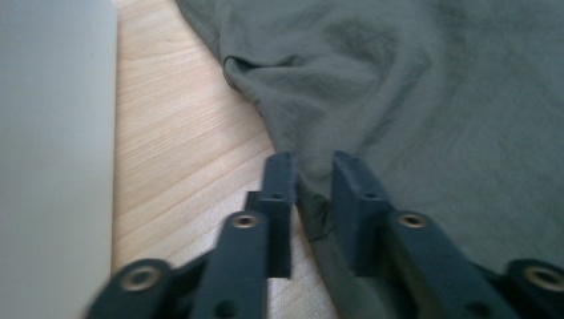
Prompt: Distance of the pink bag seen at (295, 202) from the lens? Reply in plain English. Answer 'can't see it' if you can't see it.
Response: can't see it

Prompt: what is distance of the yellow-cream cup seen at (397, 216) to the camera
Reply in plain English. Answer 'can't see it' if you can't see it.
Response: can't see it

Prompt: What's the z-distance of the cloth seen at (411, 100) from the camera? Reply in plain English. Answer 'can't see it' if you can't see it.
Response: 14.9 cm from the camera.

